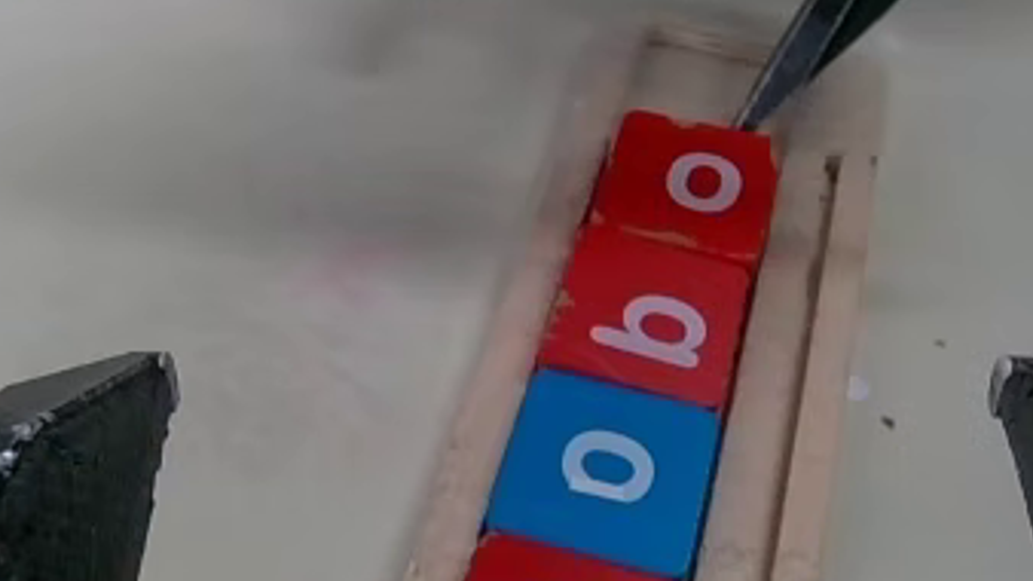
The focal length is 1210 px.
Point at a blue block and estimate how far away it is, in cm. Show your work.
Pixel: (609, 469)
Opposite edges: (509, 448), (708, 498)
Size in pixels = √((708 − 509)² + (498 − 448)²) = 205 px
Actual size ≈ 2.9 cm
Distance from the camera = focal length × actual size ÷ size in pixels = 1210 × 2.9 ÷ 205 = 17.1 cm
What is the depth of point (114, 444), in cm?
8.6
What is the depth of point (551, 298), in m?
0.195
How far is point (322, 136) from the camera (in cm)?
21.7
